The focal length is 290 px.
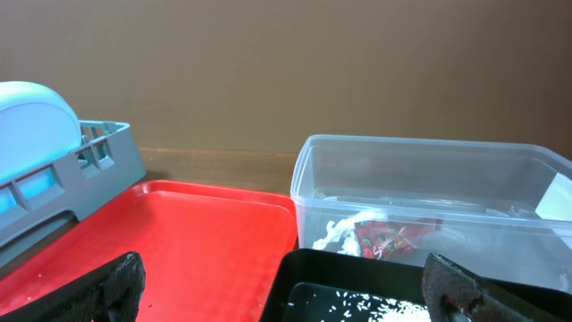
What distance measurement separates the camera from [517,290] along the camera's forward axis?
26.1cm

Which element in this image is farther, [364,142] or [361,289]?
[364,142]

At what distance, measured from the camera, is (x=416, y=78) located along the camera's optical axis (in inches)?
21.02

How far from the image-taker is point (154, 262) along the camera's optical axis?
0.35 m

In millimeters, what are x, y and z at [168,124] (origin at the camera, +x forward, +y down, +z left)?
(651, -80, 258)

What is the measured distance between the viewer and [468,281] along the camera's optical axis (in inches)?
2.86

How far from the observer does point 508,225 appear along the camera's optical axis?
0.812 ft

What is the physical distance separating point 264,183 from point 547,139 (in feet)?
1.79

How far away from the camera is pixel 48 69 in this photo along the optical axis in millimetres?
635

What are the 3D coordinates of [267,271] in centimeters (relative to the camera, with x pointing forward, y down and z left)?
(33.3, 12.8, 1.8)

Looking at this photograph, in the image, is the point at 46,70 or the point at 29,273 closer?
the point at 29,273

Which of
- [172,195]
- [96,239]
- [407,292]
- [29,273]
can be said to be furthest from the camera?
[172,195]

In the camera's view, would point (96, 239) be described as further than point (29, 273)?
Yes

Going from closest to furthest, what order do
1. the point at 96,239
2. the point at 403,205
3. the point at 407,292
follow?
the point at 407,292
the point at 96,239
the point at 403,205

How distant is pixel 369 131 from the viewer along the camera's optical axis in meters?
0.59

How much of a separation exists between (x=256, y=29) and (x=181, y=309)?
46.6 cm

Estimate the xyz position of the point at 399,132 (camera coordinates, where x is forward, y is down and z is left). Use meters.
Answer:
(0.585, -0.056, -0.234)

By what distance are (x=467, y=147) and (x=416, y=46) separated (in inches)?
8.58

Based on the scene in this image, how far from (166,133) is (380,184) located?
47.9 centimetres

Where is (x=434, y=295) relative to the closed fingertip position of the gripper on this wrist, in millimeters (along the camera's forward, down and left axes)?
(-7, 6, -46)

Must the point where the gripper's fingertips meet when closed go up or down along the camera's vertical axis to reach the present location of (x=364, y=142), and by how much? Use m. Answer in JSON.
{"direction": "up", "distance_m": 0.060}

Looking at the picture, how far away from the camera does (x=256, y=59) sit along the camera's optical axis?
560mm

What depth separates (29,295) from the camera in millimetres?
310

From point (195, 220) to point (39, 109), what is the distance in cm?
23.8

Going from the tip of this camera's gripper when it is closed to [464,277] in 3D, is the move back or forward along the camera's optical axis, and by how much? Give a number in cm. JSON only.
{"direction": "back", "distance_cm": 2.1}

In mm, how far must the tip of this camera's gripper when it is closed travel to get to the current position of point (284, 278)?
218

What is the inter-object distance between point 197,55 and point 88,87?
10.86 inches
